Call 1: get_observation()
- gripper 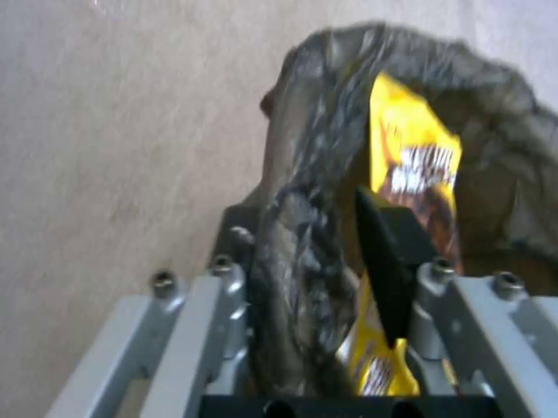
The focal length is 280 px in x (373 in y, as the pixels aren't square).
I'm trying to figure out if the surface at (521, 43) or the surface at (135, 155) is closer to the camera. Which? The surface at (135, 155)
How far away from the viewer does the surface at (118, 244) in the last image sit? 33.6 cm
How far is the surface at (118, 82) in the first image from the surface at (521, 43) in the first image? 95.1 cm
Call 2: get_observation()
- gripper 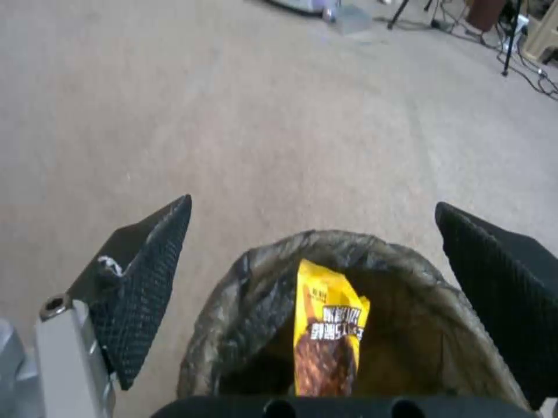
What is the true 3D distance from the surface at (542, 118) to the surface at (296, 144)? 126.6 cm
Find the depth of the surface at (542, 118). 125.9 cm
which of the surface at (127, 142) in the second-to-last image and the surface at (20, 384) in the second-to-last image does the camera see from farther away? The surface at (127, 142) in the second-to-last image
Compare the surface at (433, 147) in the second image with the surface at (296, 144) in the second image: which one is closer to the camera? The surface at (296, 144) in the second image
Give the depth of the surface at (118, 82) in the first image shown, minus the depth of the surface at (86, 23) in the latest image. -43.0 cm
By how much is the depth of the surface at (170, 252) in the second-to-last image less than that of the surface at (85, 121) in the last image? 24.1 cm
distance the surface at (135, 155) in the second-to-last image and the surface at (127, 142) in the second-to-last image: 1.6 cm
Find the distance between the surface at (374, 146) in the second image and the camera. 80.0 cm
